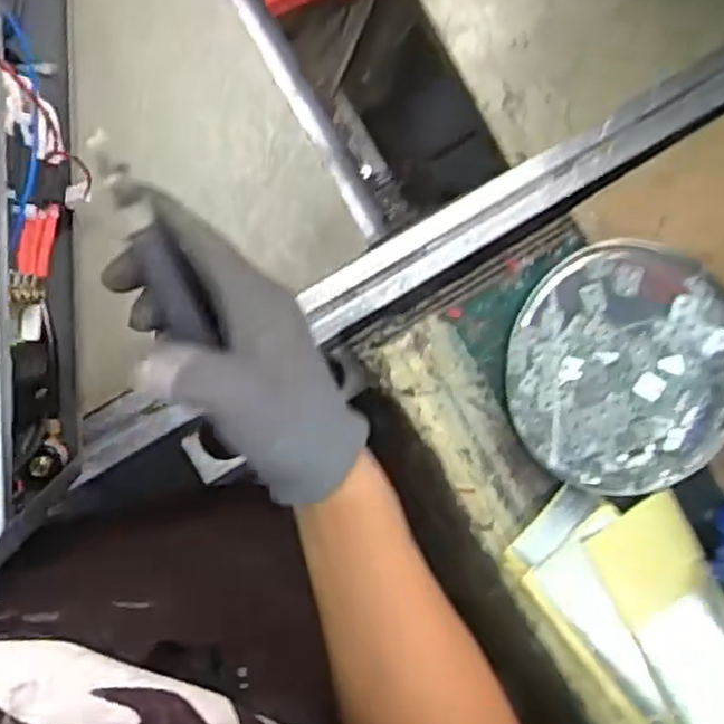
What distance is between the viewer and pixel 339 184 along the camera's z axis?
1.997 ft

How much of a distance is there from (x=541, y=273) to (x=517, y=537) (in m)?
0.205

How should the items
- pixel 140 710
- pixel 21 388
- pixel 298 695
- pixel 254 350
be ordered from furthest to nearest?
pixel 21 388, pixel 298 695, pixel 254 350, pixel 140 710

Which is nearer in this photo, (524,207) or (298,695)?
(298,695)

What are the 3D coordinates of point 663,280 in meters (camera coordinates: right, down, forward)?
(0.234, -0.063, 0.618)

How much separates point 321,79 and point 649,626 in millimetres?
614

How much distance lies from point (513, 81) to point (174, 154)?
26.4 centimetres

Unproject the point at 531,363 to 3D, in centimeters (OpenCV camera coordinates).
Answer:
(12.9, 0.1, 61.1)

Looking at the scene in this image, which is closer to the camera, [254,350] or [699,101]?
[254,350]

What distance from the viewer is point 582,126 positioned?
0.618m

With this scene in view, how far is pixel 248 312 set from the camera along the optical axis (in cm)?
36.0

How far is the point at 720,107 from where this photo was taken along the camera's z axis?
62.8 centimetres

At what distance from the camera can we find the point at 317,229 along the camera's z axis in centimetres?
59.9

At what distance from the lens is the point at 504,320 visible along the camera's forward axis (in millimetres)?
604

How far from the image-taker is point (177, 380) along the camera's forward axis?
1.085 feet

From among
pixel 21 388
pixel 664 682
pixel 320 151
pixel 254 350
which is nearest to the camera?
pixel 254 350

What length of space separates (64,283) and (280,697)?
295 millimetres

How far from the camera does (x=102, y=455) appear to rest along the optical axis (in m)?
0.589

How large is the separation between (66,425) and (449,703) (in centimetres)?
31.4

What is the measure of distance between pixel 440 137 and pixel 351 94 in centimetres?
19.1

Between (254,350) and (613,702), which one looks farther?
(613,702)

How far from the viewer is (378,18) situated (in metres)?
0.861

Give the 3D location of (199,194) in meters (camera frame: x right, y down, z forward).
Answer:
(-0.118, -0.122, 0.583)
